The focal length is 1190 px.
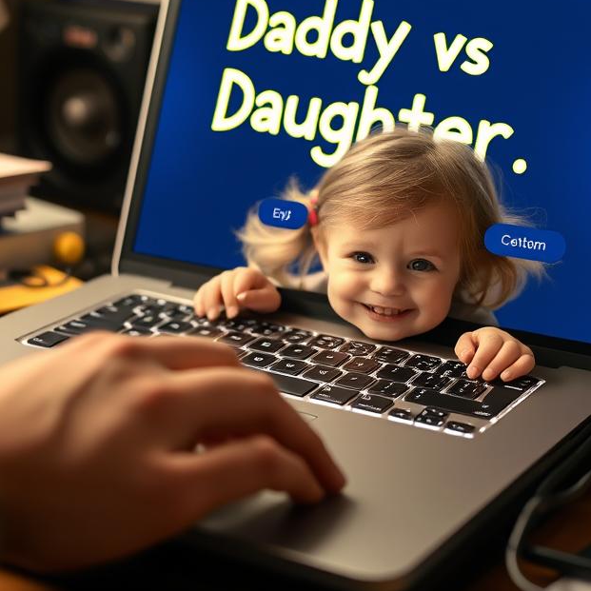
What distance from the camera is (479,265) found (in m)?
0.74

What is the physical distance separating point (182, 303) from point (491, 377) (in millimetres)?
225

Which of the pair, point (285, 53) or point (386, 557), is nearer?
point (386, 557)

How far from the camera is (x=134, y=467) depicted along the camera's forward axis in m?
0.49

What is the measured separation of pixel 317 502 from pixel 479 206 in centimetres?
25

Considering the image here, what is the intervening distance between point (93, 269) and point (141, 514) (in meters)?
0.56

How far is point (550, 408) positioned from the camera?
0.67m

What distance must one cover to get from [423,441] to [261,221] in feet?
0.81

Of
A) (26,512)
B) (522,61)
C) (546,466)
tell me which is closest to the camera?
(26,512)

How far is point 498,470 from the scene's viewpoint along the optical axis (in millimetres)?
591

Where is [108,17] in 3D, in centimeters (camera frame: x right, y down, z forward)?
(-23, -34, 143)

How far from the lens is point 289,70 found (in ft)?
2.68

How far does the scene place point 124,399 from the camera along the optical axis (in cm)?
50

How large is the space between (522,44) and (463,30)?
4 centimetres

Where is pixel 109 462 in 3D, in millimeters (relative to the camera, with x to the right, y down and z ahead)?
(-76, 68, 486)

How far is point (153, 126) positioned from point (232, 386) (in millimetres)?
378

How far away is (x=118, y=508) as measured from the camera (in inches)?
19.2

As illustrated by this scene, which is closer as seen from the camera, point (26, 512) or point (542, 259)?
point (26, 512)

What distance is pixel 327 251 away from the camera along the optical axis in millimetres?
761

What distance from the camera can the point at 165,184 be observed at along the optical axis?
855mm

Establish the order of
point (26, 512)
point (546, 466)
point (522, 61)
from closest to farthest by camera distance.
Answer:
point (26, 512), point (546, 466), point (522, 61)

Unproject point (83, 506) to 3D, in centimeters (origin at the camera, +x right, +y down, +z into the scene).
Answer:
(-9, 9, 48)
